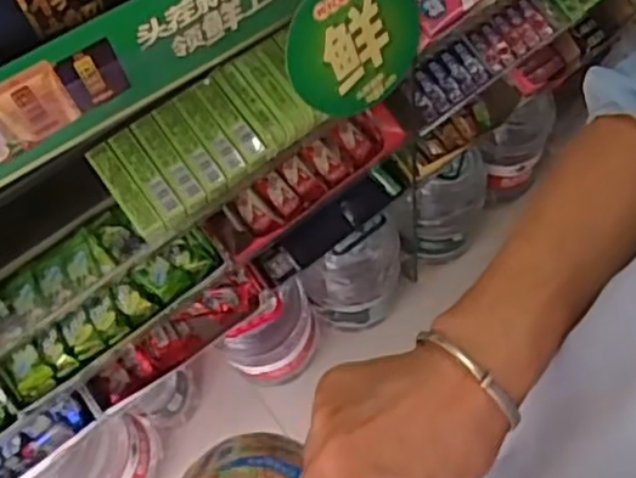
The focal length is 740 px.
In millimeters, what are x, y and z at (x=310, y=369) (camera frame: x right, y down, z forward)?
(-10, 221, 1349)

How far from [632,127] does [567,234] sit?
0.063m

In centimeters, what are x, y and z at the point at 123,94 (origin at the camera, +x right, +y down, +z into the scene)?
(-12.9, -9.7, 49.2)

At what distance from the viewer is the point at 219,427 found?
1.344 metres

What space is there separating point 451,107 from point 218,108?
1.152 ft

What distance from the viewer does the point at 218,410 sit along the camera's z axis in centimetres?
134.1

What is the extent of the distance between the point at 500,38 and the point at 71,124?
60.1 centimetres

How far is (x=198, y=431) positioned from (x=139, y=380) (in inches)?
17.14

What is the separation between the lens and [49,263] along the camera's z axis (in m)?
0.781

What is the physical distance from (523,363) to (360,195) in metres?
0.659

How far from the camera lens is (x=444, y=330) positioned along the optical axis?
1.168 ft

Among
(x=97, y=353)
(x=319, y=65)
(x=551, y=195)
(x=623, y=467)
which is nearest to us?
(x=623, y=467)

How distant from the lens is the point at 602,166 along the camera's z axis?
0.355 meters

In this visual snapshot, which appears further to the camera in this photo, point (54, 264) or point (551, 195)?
point (54, 264)

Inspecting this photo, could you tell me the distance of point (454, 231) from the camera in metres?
1.234

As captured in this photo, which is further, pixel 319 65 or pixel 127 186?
pixel 127 186

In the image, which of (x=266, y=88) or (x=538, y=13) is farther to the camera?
(x=538, y=13)

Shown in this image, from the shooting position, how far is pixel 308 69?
450 mm

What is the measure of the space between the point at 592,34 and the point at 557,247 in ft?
2.752

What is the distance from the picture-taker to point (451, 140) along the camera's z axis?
1027 millimetres

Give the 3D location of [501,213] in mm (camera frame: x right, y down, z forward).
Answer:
(351, -51, 1402)

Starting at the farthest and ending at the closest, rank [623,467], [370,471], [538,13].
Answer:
[538,13], [370,471], [623,467]

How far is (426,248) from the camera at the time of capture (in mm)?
1270
